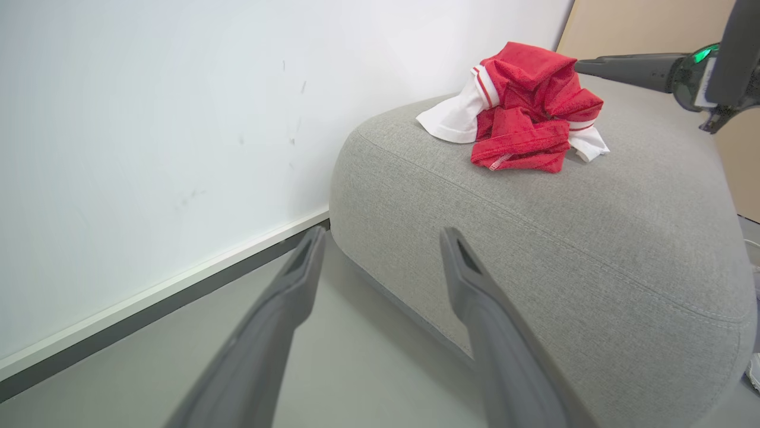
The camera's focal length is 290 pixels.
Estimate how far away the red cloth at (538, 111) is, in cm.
33.6
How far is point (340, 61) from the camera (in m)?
0.52
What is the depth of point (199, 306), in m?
0.52
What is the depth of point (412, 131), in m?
0.41
